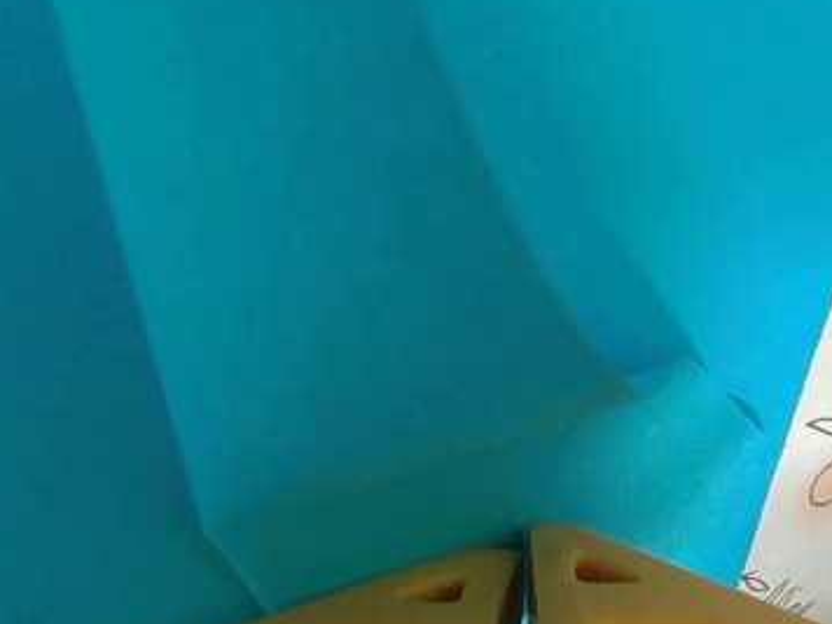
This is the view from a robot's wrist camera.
For the fingers to line up with the paper at (342, 139), the hand should shift 12 millimeters to the left.
In the gripper frame, the vertical correction needed to align with the paper at (342, 139) is 50 millimeters up.
